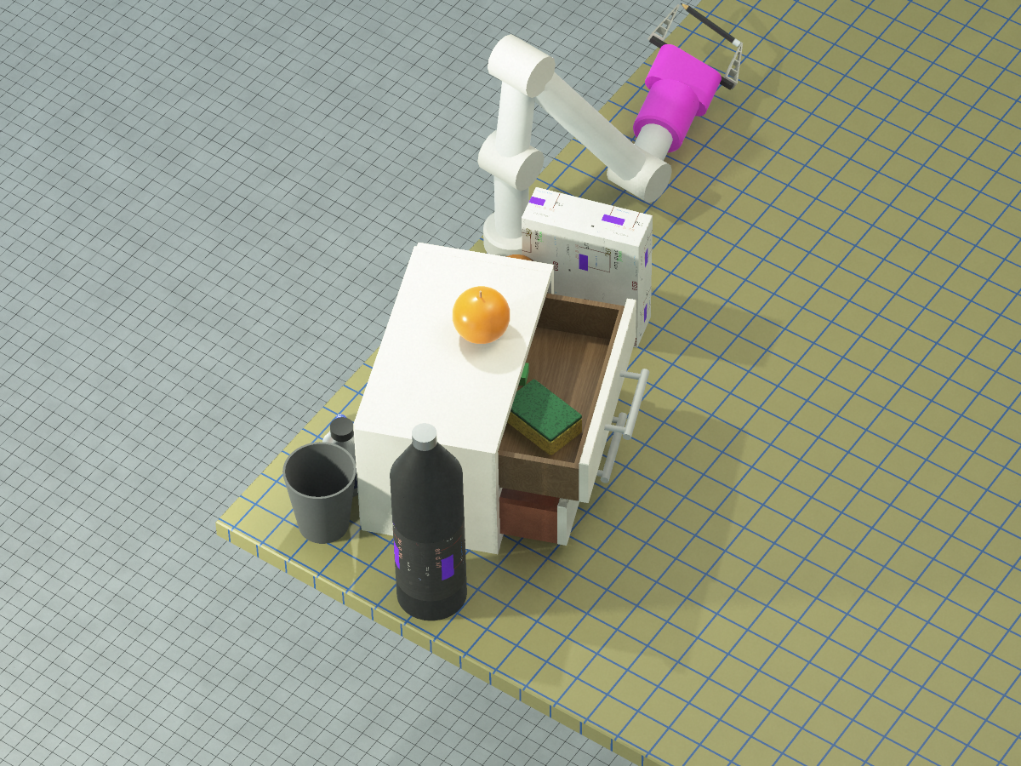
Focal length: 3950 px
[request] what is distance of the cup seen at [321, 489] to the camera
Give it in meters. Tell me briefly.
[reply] Its depth is about 5.00 metres.
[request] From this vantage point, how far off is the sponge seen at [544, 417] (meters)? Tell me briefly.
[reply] Roughly 4.92 metres from the viewpoint.
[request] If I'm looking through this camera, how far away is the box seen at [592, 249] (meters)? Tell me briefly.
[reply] Its depth is about 5.07 metres.
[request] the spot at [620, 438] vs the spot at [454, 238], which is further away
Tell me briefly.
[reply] The spot at [454, 238] is the more distant one.
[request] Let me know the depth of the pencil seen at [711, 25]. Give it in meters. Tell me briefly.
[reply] That's 5.45 metres.
